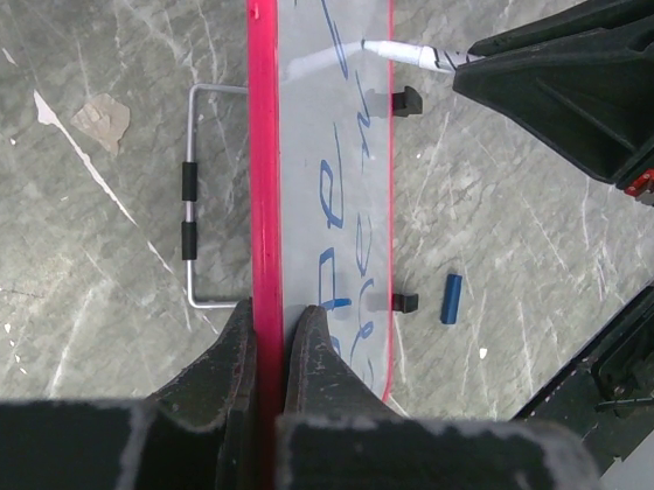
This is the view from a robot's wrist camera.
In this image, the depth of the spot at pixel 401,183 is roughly 0.41 meters.
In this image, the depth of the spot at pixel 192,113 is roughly 0.34 meters.
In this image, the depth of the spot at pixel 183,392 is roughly 0.08 meters.
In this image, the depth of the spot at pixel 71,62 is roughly 0.31 meters.
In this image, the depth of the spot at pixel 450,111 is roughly 0.42 meters.
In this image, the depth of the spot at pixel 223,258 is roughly 0.35 meters.
